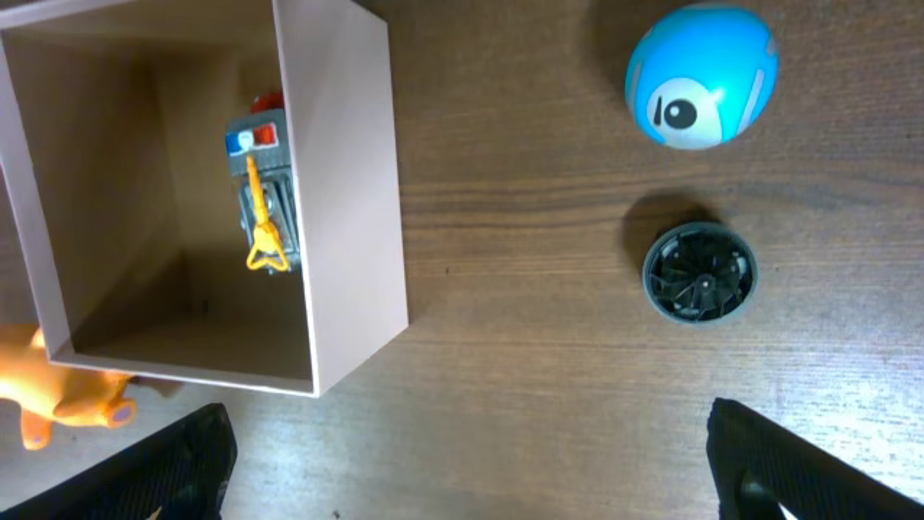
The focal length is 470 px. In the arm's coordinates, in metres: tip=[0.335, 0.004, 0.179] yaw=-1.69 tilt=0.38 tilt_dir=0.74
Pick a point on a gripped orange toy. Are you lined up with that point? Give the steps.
Gripped orange toy: pixel (68, 396)
Spot straight below the gripper: (553, 261)
Error right in the picture ≈ -0.344 m
Error up in the picture ≈ -0.113 m
Picture right, in the arm's axes = (cos(yaw), sin(yaw)) = (cos(-1.69), sin(-1.69)) = (-0.119, -0.993)
Picture up, in the arm's axes = (-sin(yaw), cos(yaw)) = (0.993, -0.119)
Move = error right * picture right + error up * picture up = -0.344 * (-0.119, -0.993) + (-0.113) * (0.993, -0.119) = (-0.071, 0.355) m
New position = tip + move = (0.335, 0.004) + (-0.071, 0.355) = (0.264, 0.359) m
Length of the move = sqrt((-0.071)^2 + 0.355^2) = 0.362 m
Lined up (within 0.02 m)? 0.362 >= 0.02, so no
